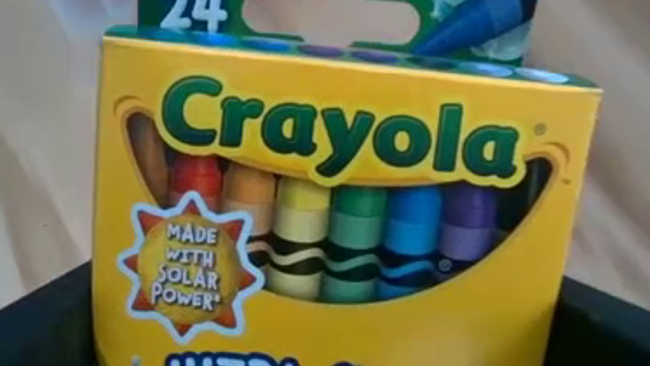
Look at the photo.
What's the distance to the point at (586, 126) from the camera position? Approximately 8.0 cm.
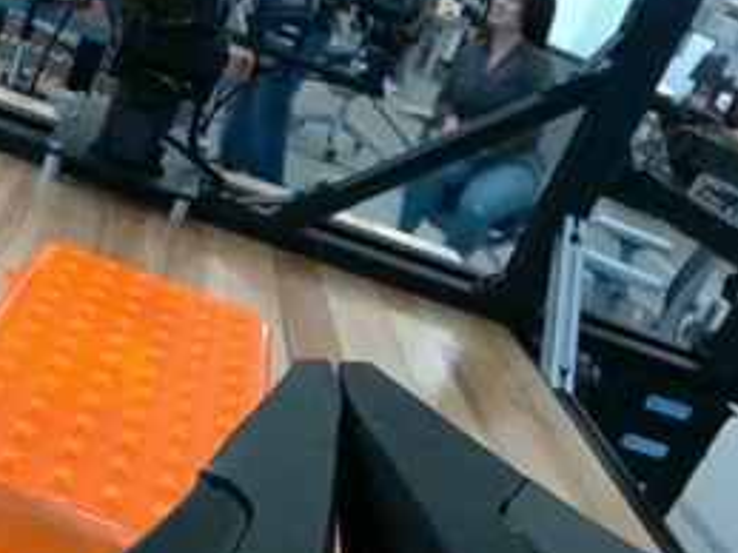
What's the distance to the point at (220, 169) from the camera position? Approximately 78.9 cm.
